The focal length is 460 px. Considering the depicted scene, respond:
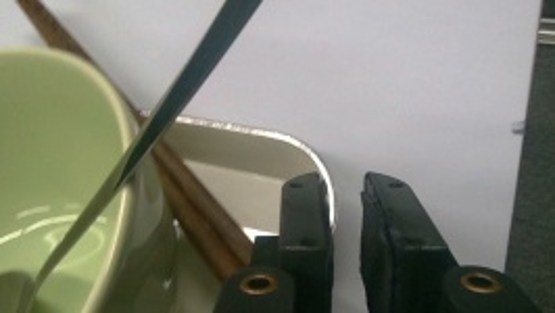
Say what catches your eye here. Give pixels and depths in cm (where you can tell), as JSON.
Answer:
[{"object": "spoon", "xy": [67, 236]}, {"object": "small white tray", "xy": [278, 157], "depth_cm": 15.9}]

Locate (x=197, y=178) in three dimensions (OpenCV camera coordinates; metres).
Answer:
(-0.030, 0.009, 0.175)

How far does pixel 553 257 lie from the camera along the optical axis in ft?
2.388

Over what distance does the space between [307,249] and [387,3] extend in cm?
16.6

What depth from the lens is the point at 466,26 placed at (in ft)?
0.618

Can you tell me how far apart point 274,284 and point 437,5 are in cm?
17.3

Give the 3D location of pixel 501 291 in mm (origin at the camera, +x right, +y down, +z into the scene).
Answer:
(33, 20, 64)

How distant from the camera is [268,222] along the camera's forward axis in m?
0.156

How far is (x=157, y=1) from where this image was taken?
0.258 meters

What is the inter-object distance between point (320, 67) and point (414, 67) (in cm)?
3.9

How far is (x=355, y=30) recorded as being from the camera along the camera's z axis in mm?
204

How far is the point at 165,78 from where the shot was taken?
0.718 feet

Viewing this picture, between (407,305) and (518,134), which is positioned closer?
(407,305)

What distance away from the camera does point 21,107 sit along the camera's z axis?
0.142m

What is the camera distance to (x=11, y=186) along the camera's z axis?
0.156 m

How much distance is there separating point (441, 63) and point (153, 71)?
0.434 feet

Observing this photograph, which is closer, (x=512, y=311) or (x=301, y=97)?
(x=512, y=311)

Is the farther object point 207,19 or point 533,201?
point 533,201
